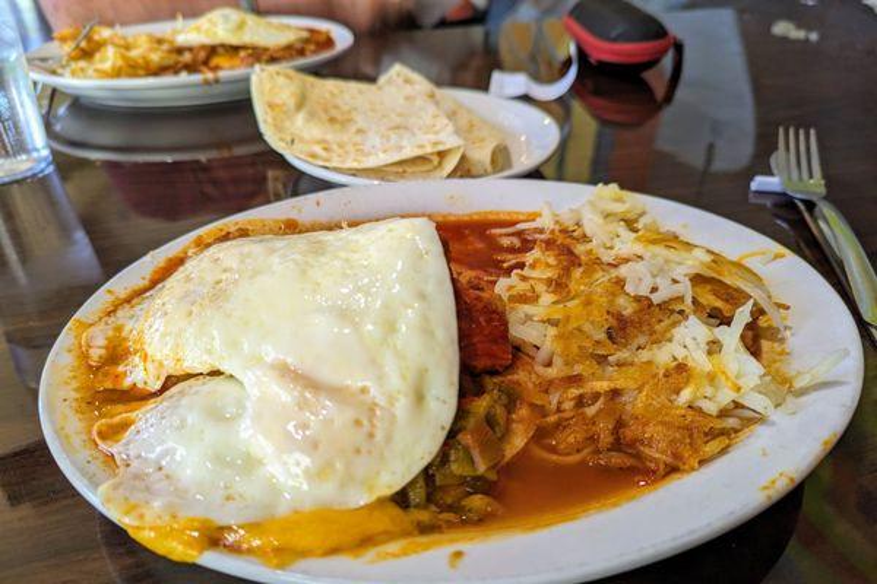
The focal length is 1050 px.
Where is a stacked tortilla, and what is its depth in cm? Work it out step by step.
Position in the image: (374, 126)
Endpoints: (255, 102), (509, 155)
Apparent size = √((509 − 255)² + (155 − 102)²) = 259 px
Real size ≈ 16.0 cm
Depth = focal length × real size / apparent size = 1050 × 16.0 / 259 = 64.9 cm
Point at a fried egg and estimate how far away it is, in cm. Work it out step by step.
Position in the image: (285, 374)
Endpoints: (101, 488), (452, 292)
Apparent size = √((452 − 101)² + (488 − 292)²) = 402 px
Real size ≈ 15.2 cm
Depth = focal length × real size / apparent size = 1050 × 15.2 / 402 = 39.7 cm
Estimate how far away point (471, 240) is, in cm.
54.5
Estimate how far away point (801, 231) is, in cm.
57.6
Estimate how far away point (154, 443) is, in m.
0.397
